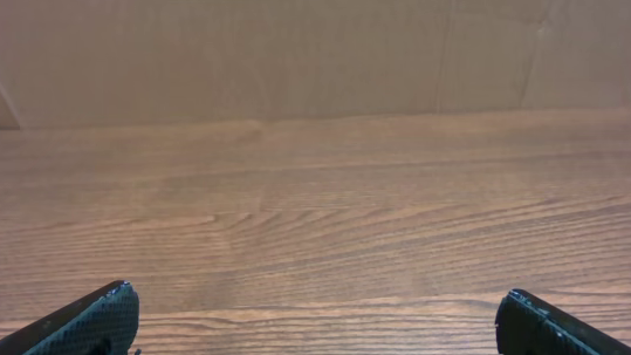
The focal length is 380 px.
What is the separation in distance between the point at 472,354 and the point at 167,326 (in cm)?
21.8

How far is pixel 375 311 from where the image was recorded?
0.290m

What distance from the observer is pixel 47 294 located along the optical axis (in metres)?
0.314

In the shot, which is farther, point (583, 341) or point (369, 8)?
point (369, 8)

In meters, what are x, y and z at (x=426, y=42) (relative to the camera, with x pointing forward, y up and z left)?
(0.553, 0.199, -0.164)

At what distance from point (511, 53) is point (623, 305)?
0.406 metres

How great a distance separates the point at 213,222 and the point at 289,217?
0.253 ft

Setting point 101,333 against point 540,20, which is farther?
point 540,20

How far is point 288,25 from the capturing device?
0.532 metres

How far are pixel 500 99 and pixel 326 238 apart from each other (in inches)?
16.65

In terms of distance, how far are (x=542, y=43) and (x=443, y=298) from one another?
1.527ft

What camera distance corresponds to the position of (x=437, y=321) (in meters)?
0.280

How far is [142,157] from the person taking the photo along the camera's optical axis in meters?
0.514

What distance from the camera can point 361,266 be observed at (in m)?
0.330

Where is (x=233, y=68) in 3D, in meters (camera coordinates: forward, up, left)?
(0.563, 0.162, 0.122)

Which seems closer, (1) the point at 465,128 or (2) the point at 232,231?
(2) the point at 232,231

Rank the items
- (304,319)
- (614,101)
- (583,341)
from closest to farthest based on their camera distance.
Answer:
(583,341) → (304,319) → (614,101)

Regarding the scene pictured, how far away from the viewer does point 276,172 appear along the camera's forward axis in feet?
1.531

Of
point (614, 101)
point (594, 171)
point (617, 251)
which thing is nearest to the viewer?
point (617, 251)

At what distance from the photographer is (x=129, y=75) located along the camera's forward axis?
0.562m

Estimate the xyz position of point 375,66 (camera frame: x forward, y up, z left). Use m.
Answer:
(0.569, 0.168, -0.090)

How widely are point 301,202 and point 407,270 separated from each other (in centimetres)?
14.0

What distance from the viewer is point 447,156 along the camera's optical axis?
48.8 centimetres
